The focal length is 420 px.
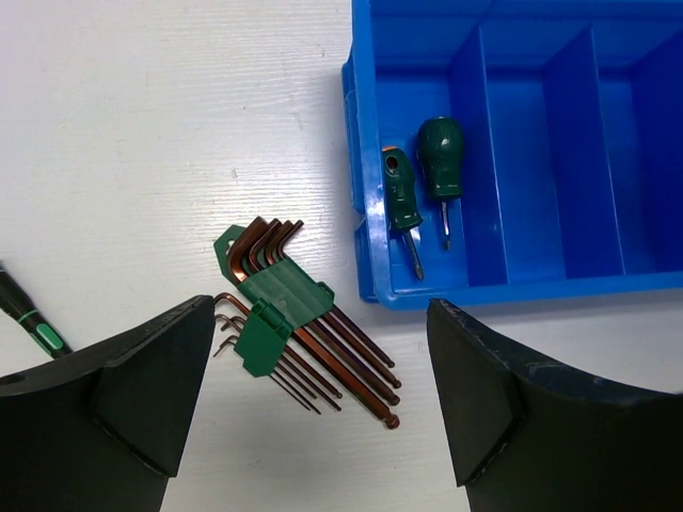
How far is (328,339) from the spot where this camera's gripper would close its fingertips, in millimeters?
161

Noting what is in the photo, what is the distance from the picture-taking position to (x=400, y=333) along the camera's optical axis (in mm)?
317

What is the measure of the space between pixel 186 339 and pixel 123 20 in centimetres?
30.3

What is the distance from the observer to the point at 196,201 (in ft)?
1.011

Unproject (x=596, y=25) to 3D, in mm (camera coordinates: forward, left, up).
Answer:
(293, -186, 166)

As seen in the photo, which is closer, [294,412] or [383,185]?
[383,185]

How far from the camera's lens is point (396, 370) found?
31.4cm

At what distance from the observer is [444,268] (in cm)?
31.9

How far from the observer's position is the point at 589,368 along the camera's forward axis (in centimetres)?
33.3

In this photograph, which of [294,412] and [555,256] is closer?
[294,412]

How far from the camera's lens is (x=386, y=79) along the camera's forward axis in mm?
330

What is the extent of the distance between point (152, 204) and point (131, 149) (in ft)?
0.143

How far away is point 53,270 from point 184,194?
10.4cm

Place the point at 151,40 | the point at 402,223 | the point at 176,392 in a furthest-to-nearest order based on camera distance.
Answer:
the point at 151,40 → the point at 402,223 → the point at 176,392

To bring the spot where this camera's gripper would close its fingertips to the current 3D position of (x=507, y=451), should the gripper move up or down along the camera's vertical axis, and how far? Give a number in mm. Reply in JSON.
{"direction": "down", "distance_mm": 20}

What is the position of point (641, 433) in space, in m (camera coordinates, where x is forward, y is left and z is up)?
(0.048, -0.035, -0.020)

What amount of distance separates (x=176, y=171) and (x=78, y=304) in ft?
0.384

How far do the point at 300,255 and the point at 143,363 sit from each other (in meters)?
0.219

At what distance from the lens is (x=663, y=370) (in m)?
0.341

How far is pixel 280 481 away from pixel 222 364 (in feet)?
0.306

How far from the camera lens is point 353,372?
12.17 inches

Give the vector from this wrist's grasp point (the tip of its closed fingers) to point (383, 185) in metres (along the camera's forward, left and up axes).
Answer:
(0.090, -0.034, 0.060)

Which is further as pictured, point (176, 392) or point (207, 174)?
point (207, 174)

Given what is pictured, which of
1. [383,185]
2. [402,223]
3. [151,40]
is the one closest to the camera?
[383,185]

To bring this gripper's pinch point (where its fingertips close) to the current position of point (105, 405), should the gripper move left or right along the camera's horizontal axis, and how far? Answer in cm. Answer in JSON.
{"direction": "left", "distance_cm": 3.9}

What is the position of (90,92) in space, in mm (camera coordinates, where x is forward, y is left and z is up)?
(306, 180, 124)

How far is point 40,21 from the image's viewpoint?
307mm
